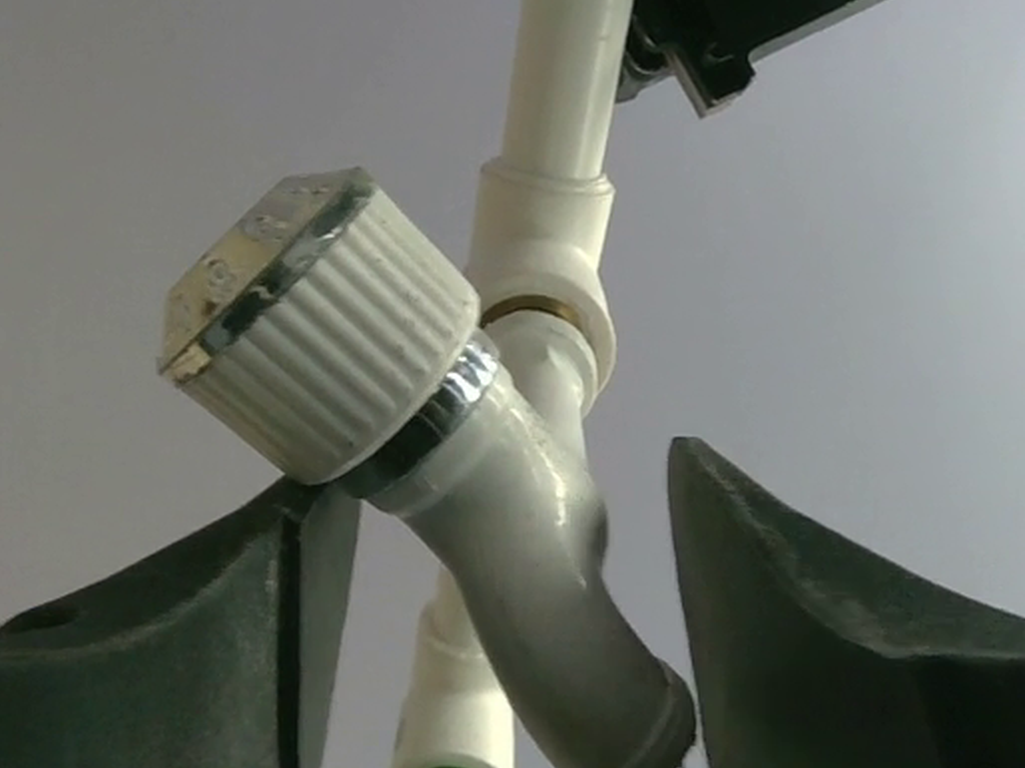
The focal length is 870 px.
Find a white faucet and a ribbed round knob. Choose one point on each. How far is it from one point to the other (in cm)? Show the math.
White faucet: at (523, 537), depth ≈ 11.8 cm
Ribbed round knob: at (320, 338), depth ≈ 10.5 cm
Difference in the image plane ≈ 3.6 cm
Depth difference = 11.8 - 10.5 = 1.3 cm
Total distance = √(difference in the image plane² + depth difference²) = √(3.6² + 1.3²) = 3.8 cm
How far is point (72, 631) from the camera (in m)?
0.065
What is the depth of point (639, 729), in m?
0.120
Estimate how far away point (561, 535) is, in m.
0.121
